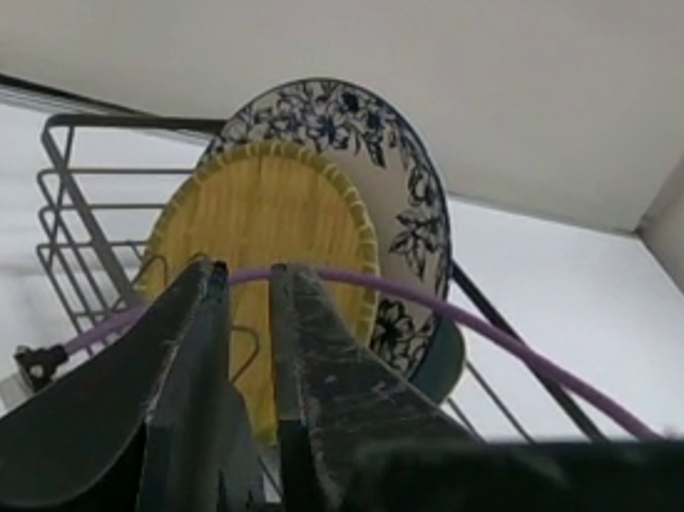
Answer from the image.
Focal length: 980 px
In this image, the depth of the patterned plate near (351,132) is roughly 21.7in.
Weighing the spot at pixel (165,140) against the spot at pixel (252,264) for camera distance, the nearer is the spot at pixel (252,264).
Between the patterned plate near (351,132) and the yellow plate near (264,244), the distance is 3.2in.
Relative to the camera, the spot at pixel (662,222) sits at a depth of 46.1in.
